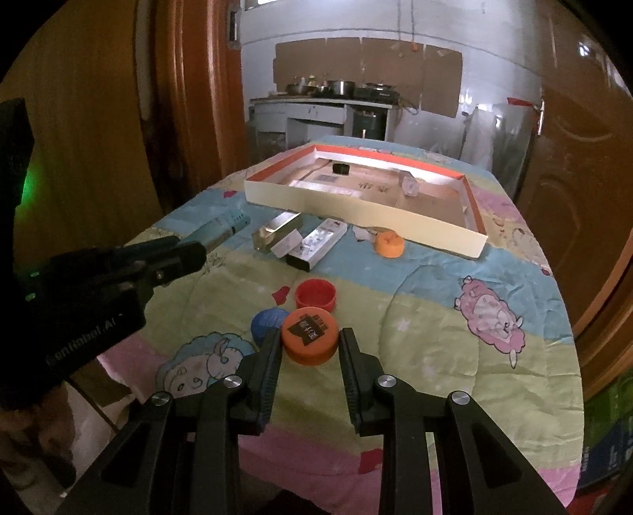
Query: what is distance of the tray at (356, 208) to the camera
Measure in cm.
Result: 25.5
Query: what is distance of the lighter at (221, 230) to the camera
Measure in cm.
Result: 16.3
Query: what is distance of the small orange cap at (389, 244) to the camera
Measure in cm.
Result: 22.6
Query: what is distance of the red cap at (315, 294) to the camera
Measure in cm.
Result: 18.1
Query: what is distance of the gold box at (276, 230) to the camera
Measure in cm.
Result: 23.7
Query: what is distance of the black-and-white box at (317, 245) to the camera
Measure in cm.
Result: 22.5
